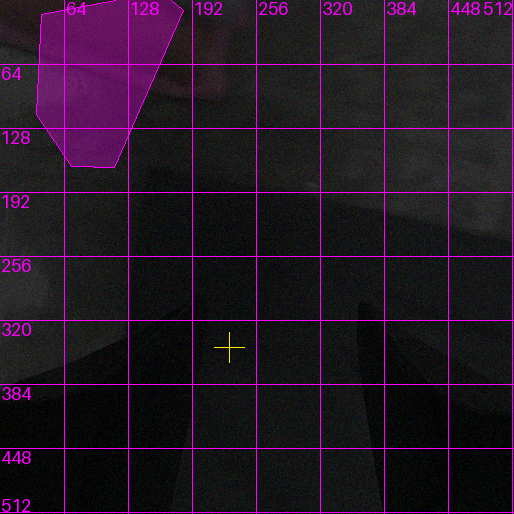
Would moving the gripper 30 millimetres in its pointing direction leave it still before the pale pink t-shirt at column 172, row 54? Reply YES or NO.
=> YES
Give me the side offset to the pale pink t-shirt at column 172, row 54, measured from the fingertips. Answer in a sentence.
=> The lateral shift required before the jaws line up with the pale pink t-shirt at column 172, row 54 is 39 millimetres left.
